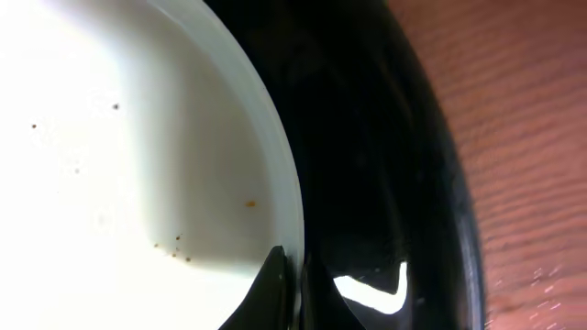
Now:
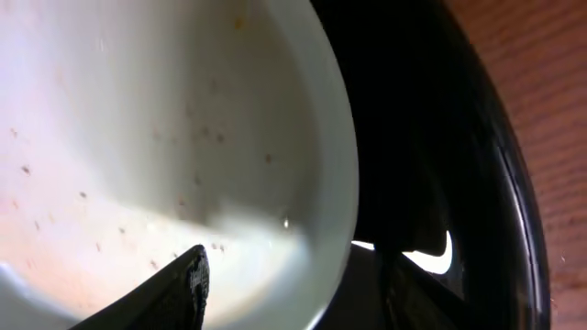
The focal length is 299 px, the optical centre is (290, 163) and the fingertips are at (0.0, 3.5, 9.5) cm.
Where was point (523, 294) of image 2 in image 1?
[464, 322]
